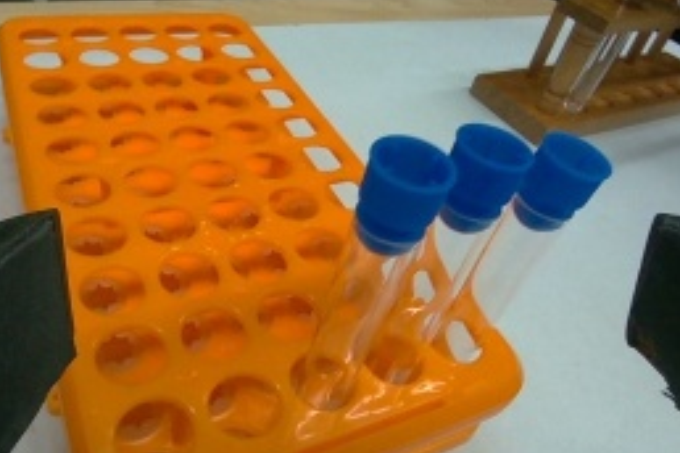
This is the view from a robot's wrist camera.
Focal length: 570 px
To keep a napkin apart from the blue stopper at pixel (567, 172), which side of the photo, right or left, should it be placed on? left
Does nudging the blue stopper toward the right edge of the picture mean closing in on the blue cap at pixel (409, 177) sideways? no
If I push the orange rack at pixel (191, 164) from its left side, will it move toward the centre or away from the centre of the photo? toward the centre
